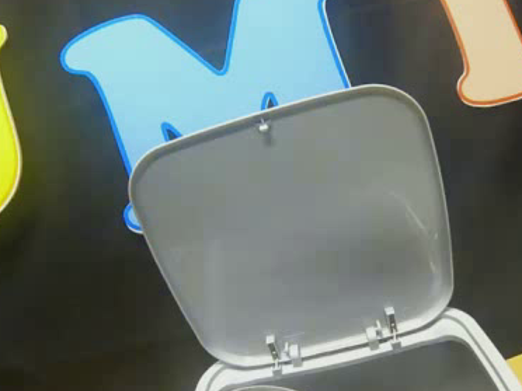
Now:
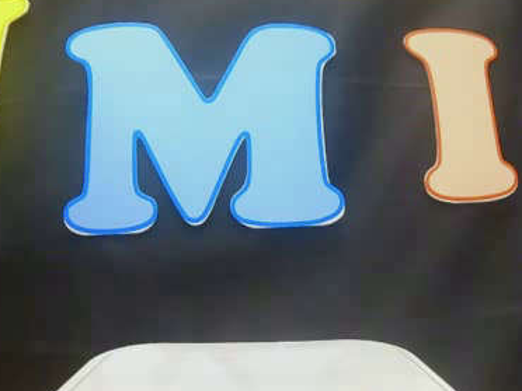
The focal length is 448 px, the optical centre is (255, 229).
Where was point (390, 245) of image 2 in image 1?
[438, 164]
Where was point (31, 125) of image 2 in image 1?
[60, 145]
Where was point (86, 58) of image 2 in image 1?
[85, 66]
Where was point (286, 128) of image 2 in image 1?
[307, 76]
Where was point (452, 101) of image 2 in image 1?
[464, 4]
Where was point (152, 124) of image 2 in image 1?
[174, 111]
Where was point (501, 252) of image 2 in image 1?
out of view
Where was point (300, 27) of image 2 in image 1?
out of view
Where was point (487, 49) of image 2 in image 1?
out of view
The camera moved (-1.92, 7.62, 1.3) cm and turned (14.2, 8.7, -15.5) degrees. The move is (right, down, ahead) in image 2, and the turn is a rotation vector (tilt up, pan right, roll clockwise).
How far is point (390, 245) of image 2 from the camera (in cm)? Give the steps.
In image 1: (438, 164)
Lens distortion: too large to triangulate
Depth ≈ 53.5 cm
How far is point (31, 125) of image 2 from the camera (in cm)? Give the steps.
In image 1: (60, 145)
Lens distortion: too large to triangulate
Depth ≈ 48.4 cm
